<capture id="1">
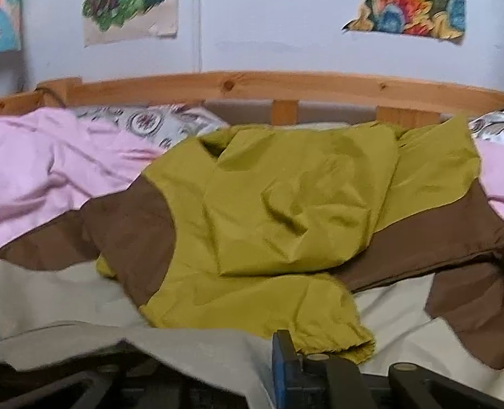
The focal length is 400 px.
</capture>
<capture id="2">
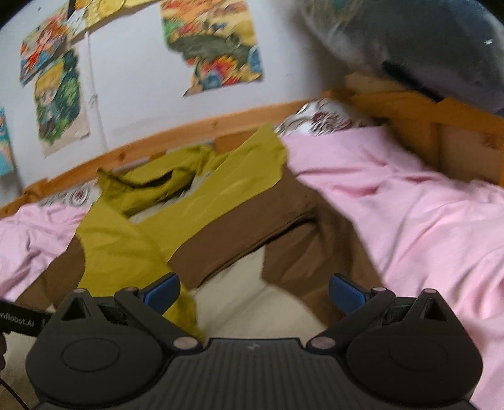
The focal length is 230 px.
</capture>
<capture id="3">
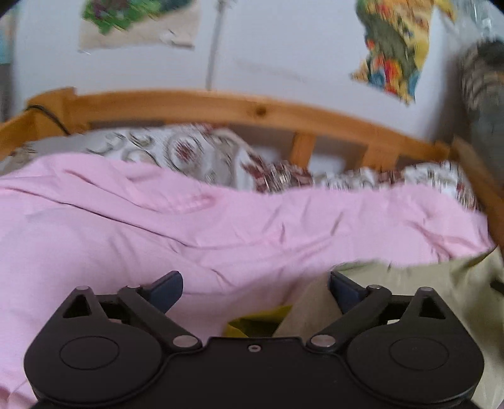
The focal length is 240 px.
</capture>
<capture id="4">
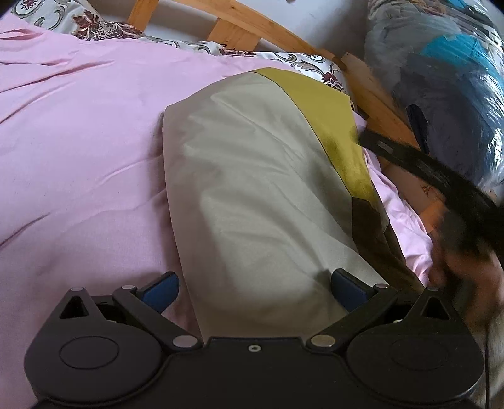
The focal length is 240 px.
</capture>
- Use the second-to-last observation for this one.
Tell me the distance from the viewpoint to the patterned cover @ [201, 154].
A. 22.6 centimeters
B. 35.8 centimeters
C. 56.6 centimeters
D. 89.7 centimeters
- B
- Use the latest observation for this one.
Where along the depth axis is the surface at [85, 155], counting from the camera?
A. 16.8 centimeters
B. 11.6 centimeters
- A
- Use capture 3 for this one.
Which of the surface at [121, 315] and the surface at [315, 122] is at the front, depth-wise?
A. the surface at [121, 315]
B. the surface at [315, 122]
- A
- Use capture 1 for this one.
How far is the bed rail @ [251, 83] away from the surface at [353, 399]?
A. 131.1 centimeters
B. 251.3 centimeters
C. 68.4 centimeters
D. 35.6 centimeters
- C
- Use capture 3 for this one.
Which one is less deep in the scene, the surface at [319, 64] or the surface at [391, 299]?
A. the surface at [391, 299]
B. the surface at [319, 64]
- A
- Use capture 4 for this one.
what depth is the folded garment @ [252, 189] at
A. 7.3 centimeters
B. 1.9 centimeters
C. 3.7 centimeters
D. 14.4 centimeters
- D
